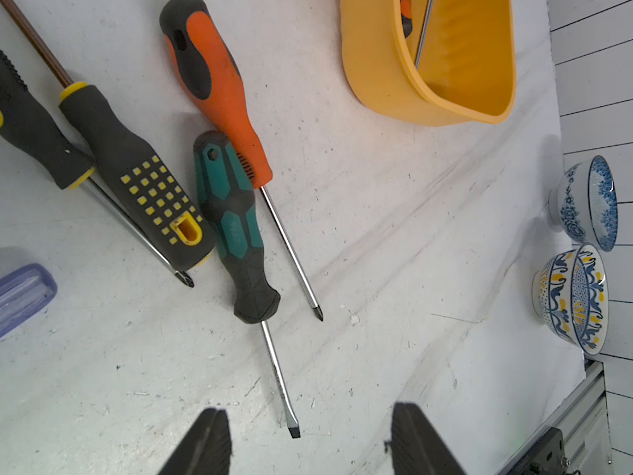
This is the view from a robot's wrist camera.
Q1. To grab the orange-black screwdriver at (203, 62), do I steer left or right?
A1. That's left.

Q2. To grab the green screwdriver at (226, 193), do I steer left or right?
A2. That's left.

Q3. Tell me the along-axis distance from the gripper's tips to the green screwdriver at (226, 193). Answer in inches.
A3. 4.5 inches more.

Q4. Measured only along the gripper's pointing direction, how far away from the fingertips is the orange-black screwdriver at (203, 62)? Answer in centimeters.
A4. Roughly 14.0 centimeters ahead of the tips.

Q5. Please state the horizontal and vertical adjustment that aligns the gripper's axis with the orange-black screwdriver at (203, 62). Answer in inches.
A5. Shift 1.8 inches to the left and 2.3 inches up.

